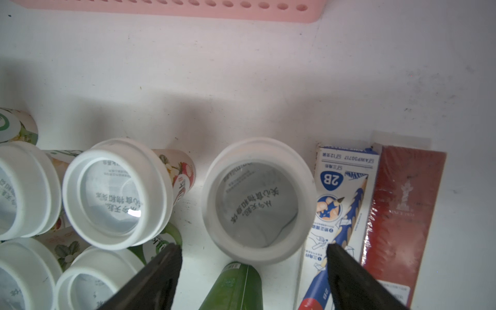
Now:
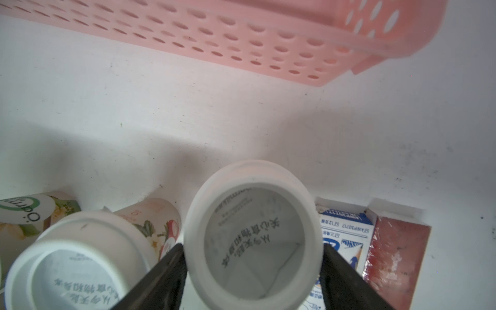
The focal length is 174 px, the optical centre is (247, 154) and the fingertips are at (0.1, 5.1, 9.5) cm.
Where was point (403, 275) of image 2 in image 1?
[416, 206]
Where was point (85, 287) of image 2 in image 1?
[117, 198]
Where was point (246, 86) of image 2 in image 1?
[242, 35]
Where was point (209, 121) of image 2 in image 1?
[212, 74]
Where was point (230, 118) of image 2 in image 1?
[230, 69]
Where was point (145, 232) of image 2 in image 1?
[161, 159]
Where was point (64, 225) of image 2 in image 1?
[99, 145]
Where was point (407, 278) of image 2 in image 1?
[421, 208]
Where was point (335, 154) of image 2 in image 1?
[335, 90]
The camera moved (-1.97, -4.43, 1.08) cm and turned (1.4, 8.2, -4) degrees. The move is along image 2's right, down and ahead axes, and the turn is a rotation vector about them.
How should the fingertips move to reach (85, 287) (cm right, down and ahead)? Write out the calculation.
Same point in image 1: (117, 198)
Lens distortion: small
Without the rotation = (117, 198) rotated by (-1.4, -8.2, 4) degrees = (69, 197)
Parallax in y = 197 − 287 = -90 px
Pixels from centre = 197 − 154 = 43 px
Depth = (focal length × move down − pixels from centre × move ahead) ÷ parallax = (174 × (-4.43) − 43 × 1.08) ÷ (-90) = (-770.82 − 46.44) ÷ (-90) = -817.26 ÷ (-90) = 9.1 cm
Right of the camera ≈ -8.5 cm
Down from the camera ≈ 6.5 cm
From the fingertips = (right, down, depth) − fingertips = (-8.5, 6.5, 9.1) − (0.1, 5.1, 9.5) = (-8.6, 1.4, -0.4) cm
Would closing now pinch that exact spot? no
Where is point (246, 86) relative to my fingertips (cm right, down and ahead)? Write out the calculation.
Same point in image 1: (242, 35)
Lens distortion: small, but non-square pixels can throw off triangulation
Depth by eye ≈ 15.1 cm
Right of the camera ≈ -0.1 cm
Down from the camera ≈ -5.5 cm
From the fingertips = (right, down, depth) − fingertips = (-0.1, -5.5, 15.1) − (0.1, 5.1, 9.5) = (-0.2, -10.6, 5.6) cm
Would closing now pinch that exact spot? no
